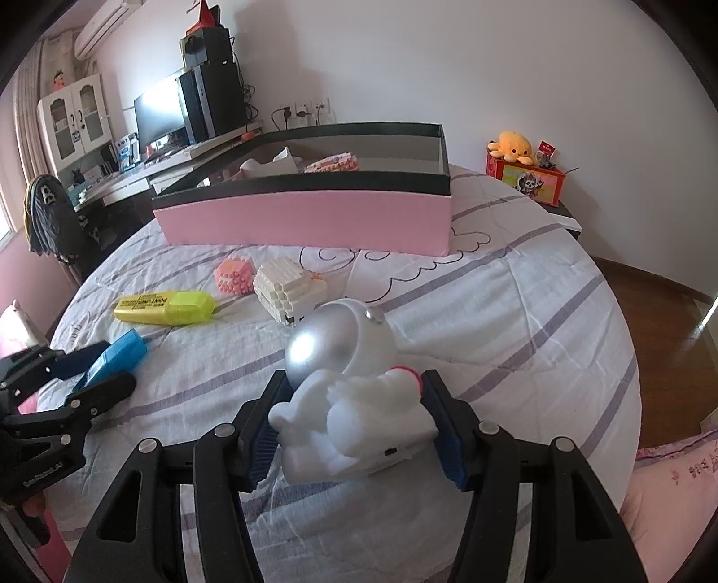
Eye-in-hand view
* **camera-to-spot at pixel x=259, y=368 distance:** 0.131 m
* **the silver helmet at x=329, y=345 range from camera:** 0.096 m
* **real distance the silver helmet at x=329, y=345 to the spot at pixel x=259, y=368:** 0.055 m
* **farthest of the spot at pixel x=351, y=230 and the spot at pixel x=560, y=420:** the spot at pixel x=351, y=230
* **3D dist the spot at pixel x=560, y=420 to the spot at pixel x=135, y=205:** 2.687 m
